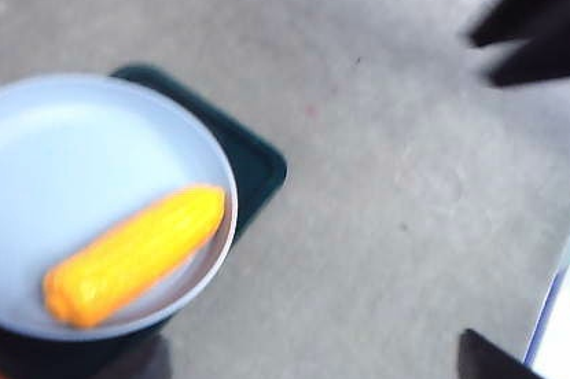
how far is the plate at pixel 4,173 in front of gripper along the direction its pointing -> 31.0 centimeters.
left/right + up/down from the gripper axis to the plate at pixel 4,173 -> 21.7 centimeters to the left and 6.5 centimeters down.
